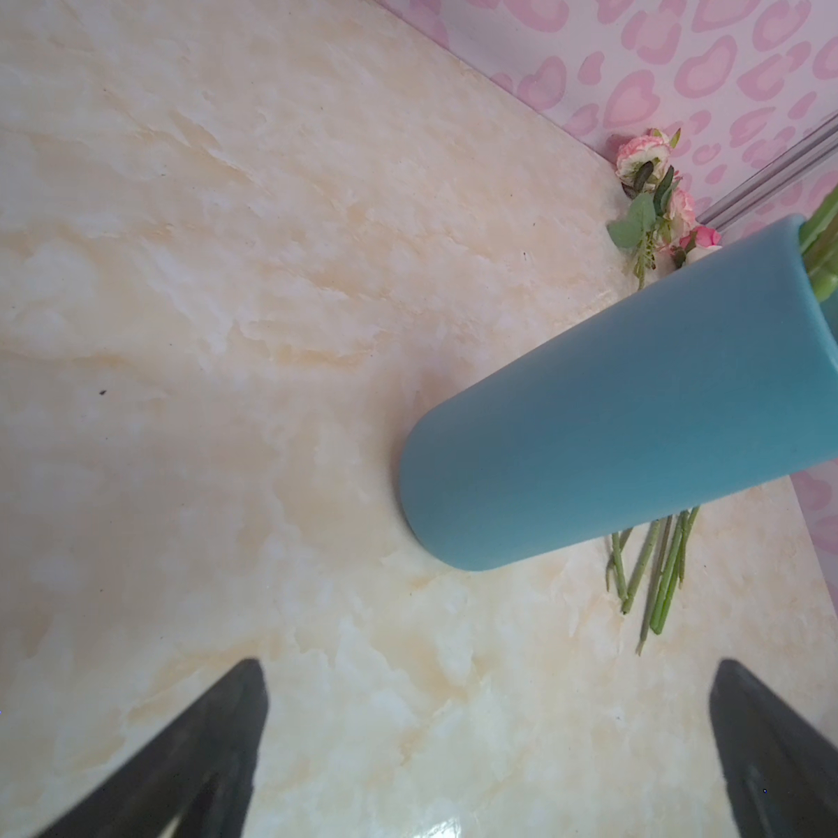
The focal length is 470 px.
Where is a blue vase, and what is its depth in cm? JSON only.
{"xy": [722, 382], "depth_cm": 14.3}
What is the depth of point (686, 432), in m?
0.15
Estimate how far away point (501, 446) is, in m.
0.21
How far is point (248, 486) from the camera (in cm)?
22.8
